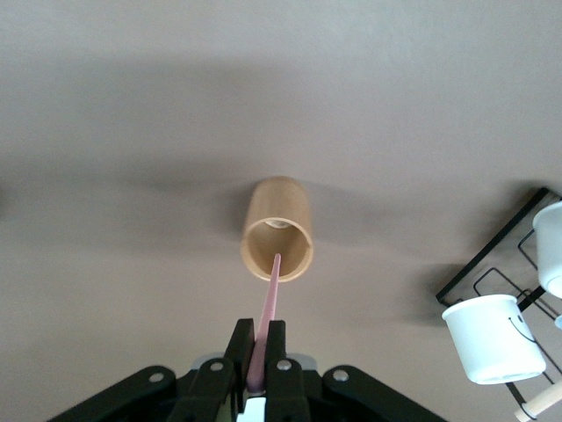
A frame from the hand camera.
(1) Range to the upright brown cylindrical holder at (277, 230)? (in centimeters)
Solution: About 43.3cm.
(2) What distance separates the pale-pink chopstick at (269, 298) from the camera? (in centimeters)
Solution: Looks like 19.5cm.
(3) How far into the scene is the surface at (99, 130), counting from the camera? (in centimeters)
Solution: 43.4cm from the camera.
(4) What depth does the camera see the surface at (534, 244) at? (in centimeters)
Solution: I'd say 48.6cm.
